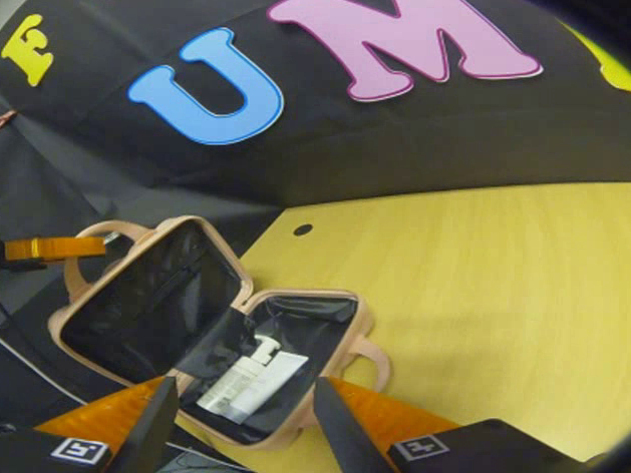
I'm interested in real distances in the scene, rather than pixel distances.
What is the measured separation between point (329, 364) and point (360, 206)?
46.0 cm

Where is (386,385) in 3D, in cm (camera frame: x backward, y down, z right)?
(-34.4, 21.0, 10.7)

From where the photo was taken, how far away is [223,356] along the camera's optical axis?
42.9cm

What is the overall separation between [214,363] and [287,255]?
1.103ft

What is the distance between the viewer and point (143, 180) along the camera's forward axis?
2.321ft

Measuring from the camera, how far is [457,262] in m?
0.47

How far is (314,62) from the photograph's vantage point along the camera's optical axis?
0.45m

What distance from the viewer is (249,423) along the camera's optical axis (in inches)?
13.49

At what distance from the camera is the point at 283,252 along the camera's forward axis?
0.71m

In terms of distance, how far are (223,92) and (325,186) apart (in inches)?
13.22

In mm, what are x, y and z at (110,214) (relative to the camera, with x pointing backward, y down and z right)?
(-717, -91, -566)

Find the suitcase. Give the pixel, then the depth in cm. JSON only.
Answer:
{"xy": [234, 337], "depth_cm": 44.6}

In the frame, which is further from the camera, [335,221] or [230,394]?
[335,221]

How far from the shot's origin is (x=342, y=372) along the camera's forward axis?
1.216ft

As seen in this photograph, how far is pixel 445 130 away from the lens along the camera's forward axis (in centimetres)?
50.2

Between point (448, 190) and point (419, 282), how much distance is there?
0.29 m

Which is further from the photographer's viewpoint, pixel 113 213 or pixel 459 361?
pixel 113 213

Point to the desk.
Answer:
(495, 297)
